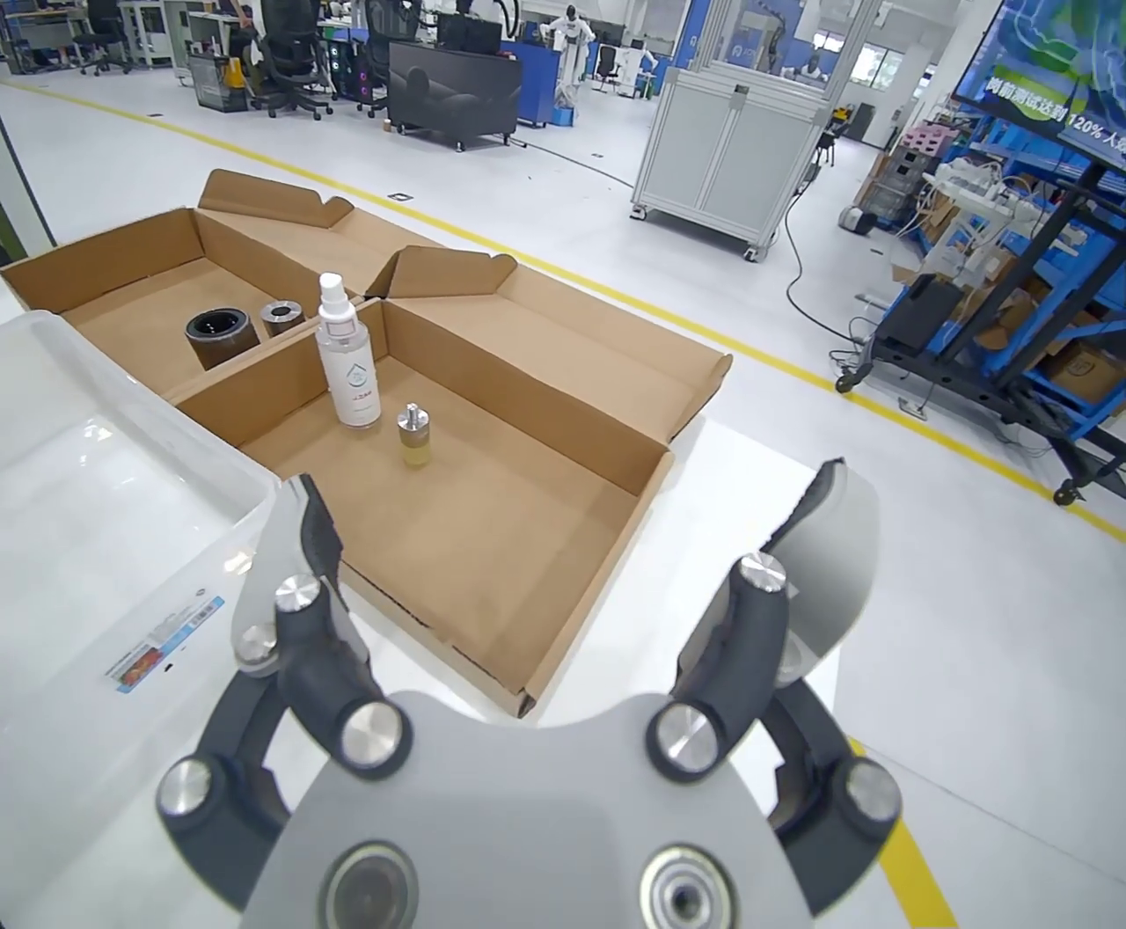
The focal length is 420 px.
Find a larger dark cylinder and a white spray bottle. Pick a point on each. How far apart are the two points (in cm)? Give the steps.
Larger dark cylinder: at (215, 336), depth ≈ 35.0 cm
White spray bottle: at (347, 360), depth ≈ 34.1 cm
Gap in the image plane ≈ 12.1 cm
Depth gap = 35.0 - 34.1 = 0.9 cm
Distance = sqrt(gap in the image plane^2 + depth gap^2) = sqrt(12.1^2 + 0.9^2) = 12.1 cm
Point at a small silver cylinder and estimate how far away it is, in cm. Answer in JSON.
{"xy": [281, 318], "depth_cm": 41.0}
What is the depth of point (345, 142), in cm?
316.7
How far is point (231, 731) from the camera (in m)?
0.071
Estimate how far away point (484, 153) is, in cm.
361.3
